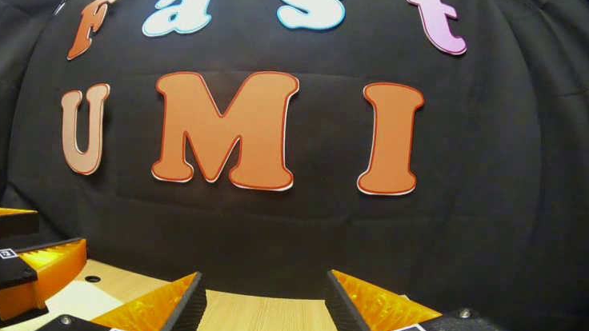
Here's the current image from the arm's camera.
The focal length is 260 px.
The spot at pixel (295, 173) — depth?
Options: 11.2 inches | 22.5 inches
22.5 inches
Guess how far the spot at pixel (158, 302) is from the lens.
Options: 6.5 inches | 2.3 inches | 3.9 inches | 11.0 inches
3.9 inches
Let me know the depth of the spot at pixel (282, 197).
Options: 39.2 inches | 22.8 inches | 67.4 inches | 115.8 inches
22.8 inches
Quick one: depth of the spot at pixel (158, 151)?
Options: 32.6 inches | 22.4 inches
22.4 inches
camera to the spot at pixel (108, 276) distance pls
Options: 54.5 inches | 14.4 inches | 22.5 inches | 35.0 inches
22.5 inches
